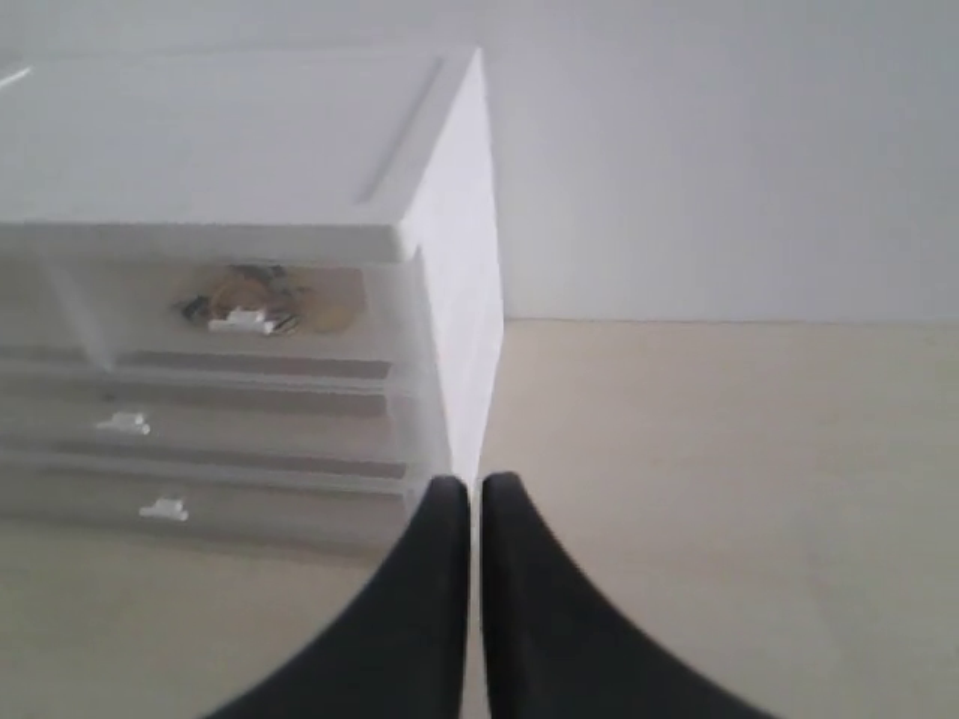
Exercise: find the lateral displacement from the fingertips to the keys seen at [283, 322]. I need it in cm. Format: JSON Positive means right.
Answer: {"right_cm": -9.5}
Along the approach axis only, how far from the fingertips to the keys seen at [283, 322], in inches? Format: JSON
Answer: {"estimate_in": 10.0}
